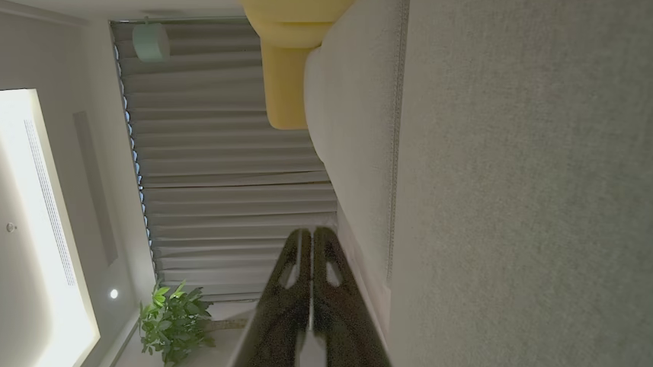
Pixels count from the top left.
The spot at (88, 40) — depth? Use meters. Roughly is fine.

3.32

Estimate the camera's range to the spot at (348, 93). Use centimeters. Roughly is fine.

80

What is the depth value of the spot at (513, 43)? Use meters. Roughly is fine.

0.19

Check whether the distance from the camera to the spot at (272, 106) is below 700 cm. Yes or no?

yes

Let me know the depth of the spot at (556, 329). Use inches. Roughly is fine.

6

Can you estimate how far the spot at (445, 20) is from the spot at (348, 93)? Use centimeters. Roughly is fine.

54

